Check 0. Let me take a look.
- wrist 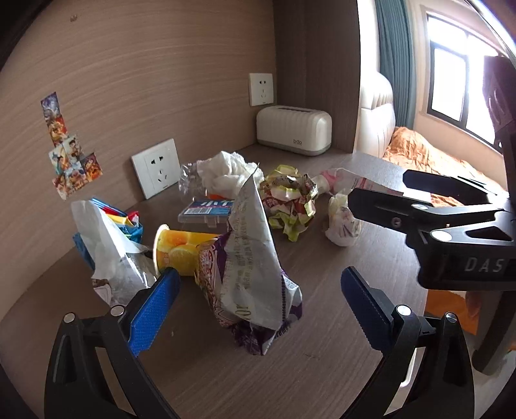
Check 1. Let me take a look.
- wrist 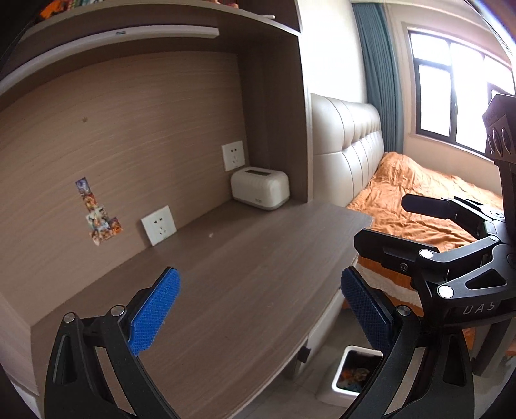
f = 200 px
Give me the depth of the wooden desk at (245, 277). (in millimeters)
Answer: 367
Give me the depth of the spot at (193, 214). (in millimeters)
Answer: 568
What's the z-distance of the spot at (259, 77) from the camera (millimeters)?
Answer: 483
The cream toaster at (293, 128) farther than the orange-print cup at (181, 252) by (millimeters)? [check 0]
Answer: 226
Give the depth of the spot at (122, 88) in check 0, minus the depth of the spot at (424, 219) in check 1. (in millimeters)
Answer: -639
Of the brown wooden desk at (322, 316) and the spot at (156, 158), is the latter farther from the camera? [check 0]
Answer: Yes.
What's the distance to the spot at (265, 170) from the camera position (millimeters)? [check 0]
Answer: 367
